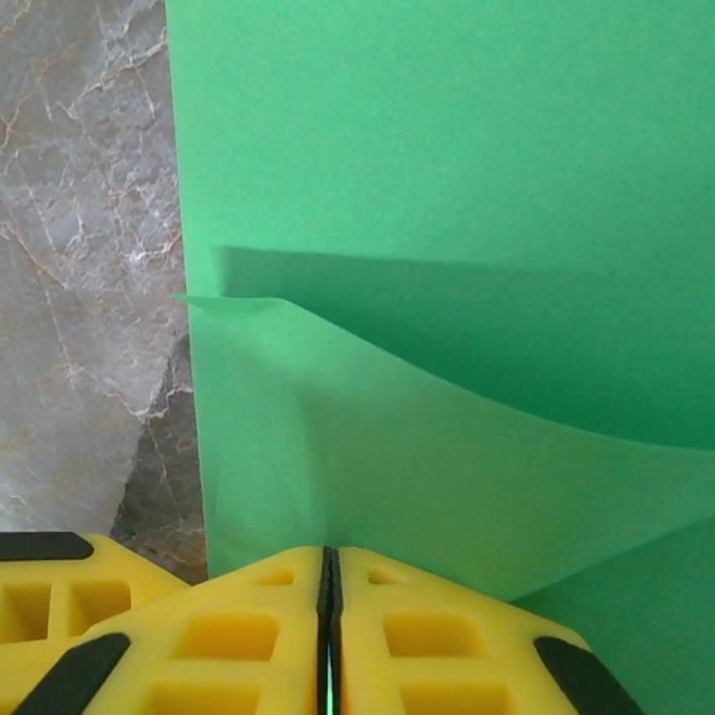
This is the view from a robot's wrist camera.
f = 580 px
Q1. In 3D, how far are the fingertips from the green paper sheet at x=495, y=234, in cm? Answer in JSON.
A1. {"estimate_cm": 5.9}

